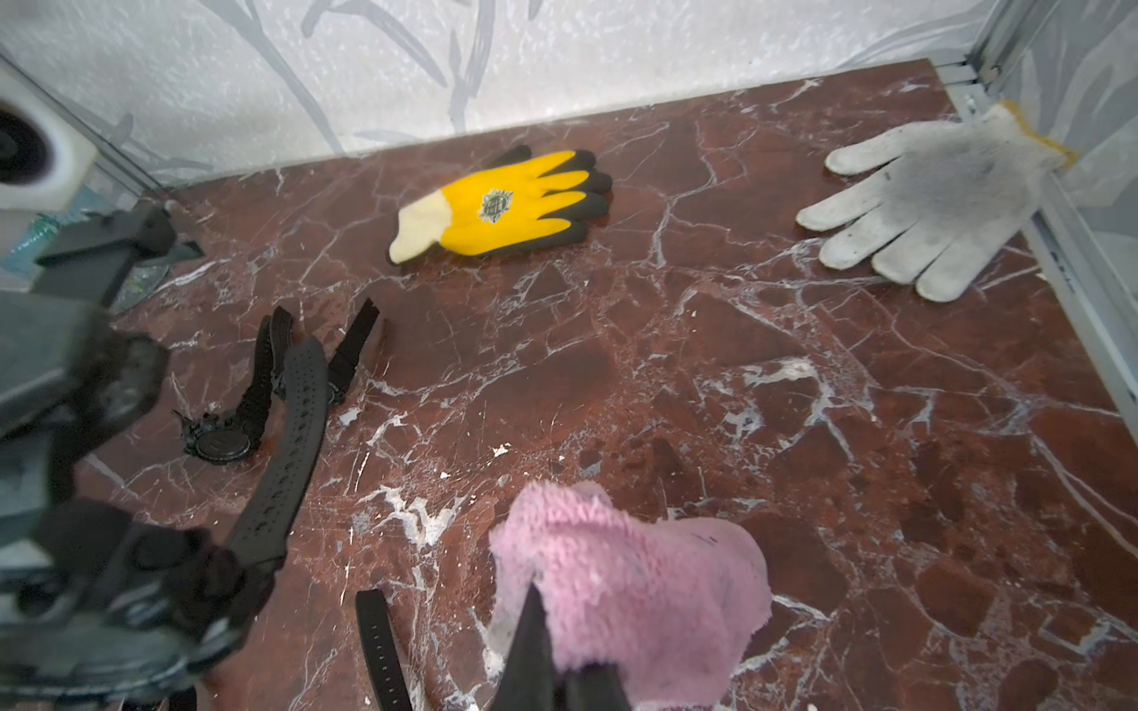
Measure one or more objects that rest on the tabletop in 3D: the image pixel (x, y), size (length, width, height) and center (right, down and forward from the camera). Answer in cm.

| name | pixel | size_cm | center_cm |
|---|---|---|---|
| black watch strap | [342, 365] | [9.8, 1.4, 3.3] | [-20.6, -0.4, 38.2] |

